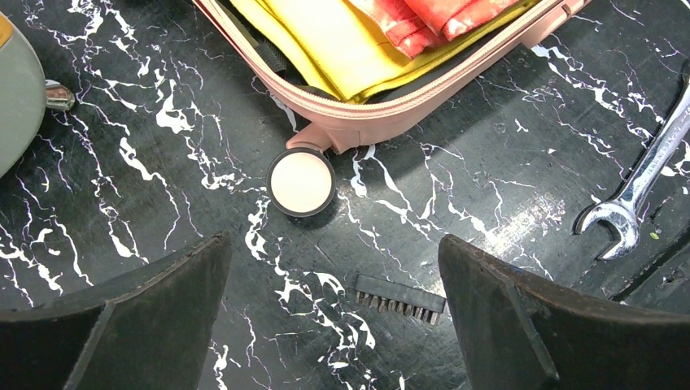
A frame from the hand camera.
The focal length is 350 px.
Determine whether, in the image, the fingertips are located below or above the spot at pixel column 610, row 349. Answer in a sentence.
In the image, the fingertips are above the spot at pixel column 610, row 349.

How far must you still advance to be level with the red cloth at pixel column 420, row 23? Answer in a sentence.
Ignoring sideways offset, the red cloth at pixel column 420, row 23 is ahead of the fingertips along the approach axis by 20.0 cm.

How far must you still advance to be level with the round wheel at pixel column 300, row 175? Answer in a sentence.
Ignoring sideways offset, the round wheel at pixel column 300, row 175 is ahead of the fingertips along the approach axis by 10.4 cm.

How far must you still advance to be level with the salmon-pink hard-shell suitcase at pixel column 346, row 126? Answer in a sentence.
Ignoring sideways offset, the salmon-pink hard-shell suitcase at pixel column 346, row 126 is ahead of the fingertips along the approach axis by 10.0 cm.

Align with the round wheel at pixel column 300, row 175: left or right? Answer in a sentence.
Aligning the TCP with the round wheel at pixel column 300, row 175 requires a shift to the left.

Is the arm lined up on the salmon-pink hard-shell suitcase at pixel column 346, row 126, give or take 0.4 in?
nope

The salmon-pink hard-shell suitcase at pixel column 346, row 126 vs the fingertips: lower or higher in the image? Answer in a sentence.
The salmon-pink hard-shell suitcase at pixel column 346, row 126 is higher in the image.

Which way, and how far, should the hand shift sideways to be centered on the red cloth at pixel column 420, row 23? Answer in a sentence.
In the left-right direction, the red cloth at pixel column 420, row 23 is displaced from the claw by 6.7 cm to the right.

